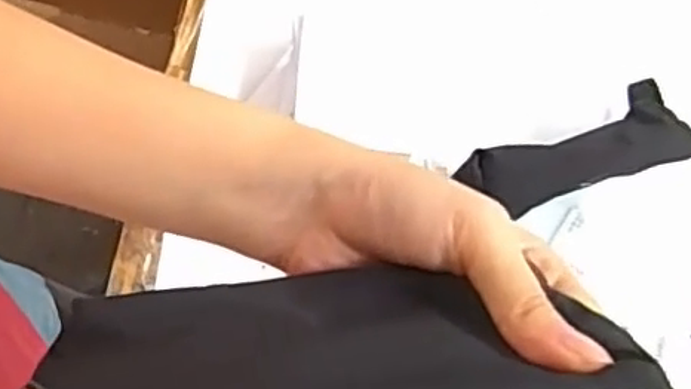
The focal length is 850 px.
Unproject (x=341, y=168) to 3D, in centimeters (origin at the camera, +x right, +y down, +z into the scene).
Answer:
(-0.3, -0.9, 30.7)

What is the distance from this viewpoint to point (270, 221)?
0.312m

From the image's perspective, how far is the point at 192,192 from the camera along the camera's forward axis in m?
0.313

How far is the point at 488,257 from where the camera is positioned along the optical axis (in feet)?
0.912

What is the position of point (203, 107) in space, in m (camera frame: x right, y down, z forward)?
(-0.054, -0.032, 0.317)

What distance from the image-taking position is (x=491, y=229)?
279mm

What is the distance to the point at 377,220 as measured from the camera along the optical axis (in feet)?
0.961

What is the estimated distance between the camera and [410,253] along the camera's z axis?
11.48 inches

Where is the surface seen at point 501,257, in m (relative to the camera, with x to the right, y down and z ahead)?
(0.047, 0.020, 0.276)

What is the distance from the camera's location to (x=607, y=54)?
0.695 meters

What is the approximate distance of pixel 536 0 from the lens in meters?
0.696

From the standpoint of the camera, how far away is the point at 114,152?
30.7 centimetres
